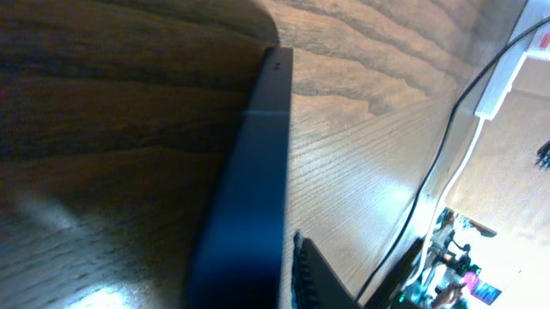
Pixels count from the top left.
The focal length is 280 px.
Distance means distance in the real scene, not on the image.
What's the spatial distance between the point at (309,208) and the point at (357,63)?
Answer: ~0.072 m
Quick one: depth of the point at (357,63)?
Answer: ~0.117 m
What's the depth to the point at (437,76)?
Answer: ~0.216 m
